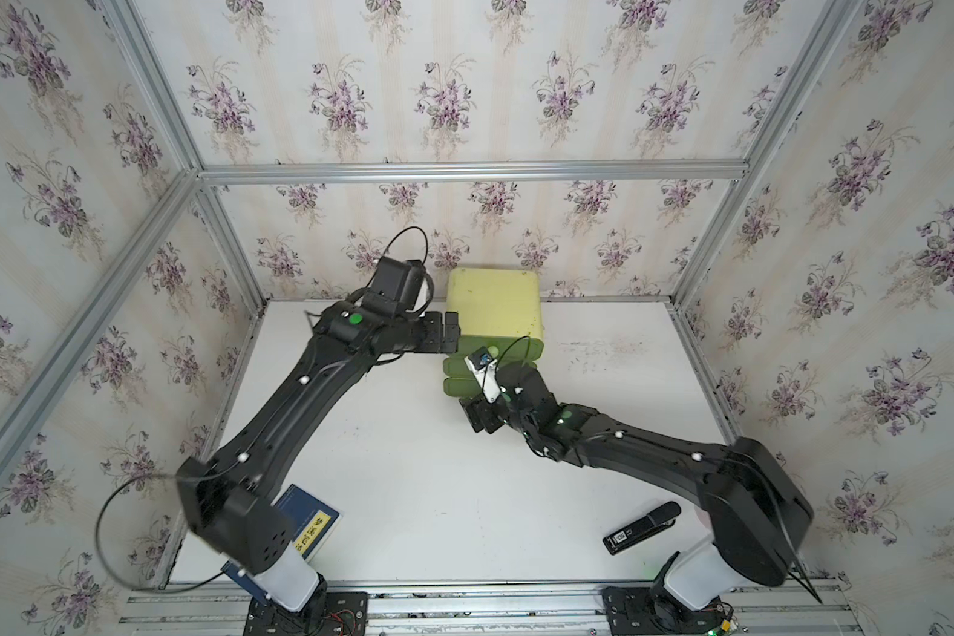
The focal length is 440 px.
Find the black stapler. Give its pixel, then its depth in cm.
(659, 520), 80.6 cm
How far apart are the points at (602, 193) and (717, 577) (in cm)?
81.2
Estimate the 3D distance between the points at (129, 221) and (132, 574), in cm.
62.7
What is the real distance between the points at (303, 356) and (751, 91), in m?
0.983
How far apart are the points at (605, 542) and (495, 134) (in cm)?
84.6
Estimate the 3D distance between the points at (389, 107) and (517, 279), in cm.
43.6
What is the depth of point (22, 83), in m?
0.596
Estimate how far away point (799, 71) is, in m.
0.815
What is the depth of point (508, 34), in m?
0.805
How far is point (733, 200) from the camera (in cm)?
102.2
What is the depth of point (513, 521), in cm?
84.9
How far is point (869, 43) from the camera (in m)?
0.728
